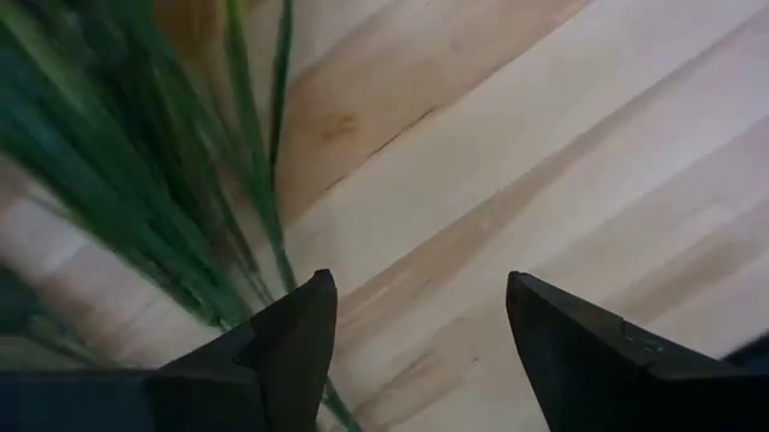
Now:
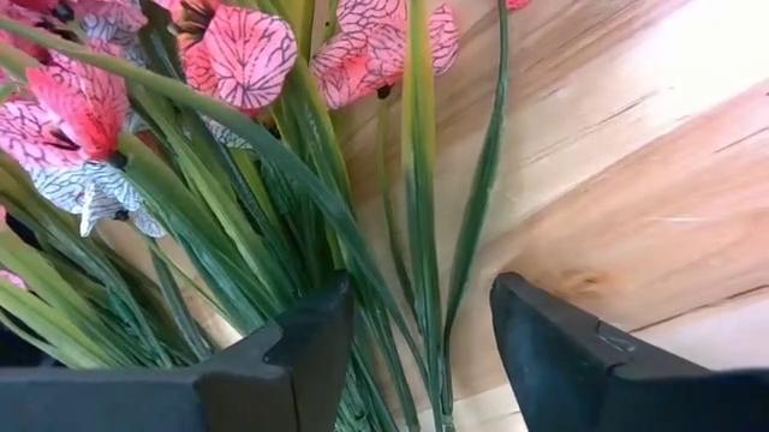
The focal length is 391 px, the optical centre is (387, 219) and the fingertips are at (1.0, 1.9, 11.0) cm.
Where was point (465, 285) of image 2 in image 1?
[280, 132]
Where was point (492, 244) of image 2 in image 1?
[289, 89]
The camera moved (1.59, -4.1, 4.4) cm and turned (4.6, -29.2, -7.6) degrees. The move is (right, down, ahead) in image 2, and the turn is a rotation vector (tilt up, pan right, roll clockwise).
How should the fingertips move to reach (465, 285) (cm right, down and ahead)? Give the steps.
In image 1: (280, 132)
Lens distortion: small
Without the rotation = (280, 132) rotated by (-4.6, 29.2, 7.6) degrees = (494, 165)
Parallax in y = 165 − 285 = -120 px
Pixels from centre = 165 − 219 = -54 px
Depth = (focal length × move down − pixels from centre × move ahead) / parallax = (391 × (-4.1) − (-54) × 4.4) / (-120) = (-1603.1 − (-237.6)) / (-120) = -1365.5 / (-120) = 11.4 cm
Right of the camera = (x − centre x) × depth / focal length = (465 − 387) × 11.4 / 391 = 2.3 cm
Down from the camera = (y − centre y) × depth / focal length = (285 − 219) × 11.4 / 391 = 1.9 cm
From the fingertips = (right, down, depth) − fingertips = (2.3, 1.9, 11.4) − (1.0, 1.9, 11.0) = (1.3, 0.0, 0.4) cm
Between the fingers? yes
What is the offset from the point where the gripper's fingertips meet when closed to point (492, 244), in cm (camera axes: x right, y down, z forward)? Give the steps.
In image 1: (289, 89)
Lens distortion: small
Without the rotation = (289, 89) rotated by (-4.6, 29.2, 7.6) degrees = (508, 124)
Parallax in y = 124 − 244 = -120 px
Pixels from centre = 124 − 219 = -95 px
Depth = (focal length × move down − pixels from centre × move ahead) / parallax = (391 × (-4.1) − (-95) × 4.4) / (-120) = (-1603.1 − (-418)) / (-120) = -1185.1 / (-120) = 9.9 cm
Right of the camera = (x − centre x) × depth / focal length = (492 − 387) × 9.9 / 391 = 2.7 cm
Down from the camera = (y − centre y) × depth / focal length = (244 − 219) × 9.9 / 391 = 0.6 cm
From the fingertips = (right, down, depth) − fingertips = (2.7, 0.6, 9.9) − (1.0, 1.9, 11.0) = (1.7, -1.3, -1.1) cm
Between the fingers? maybe
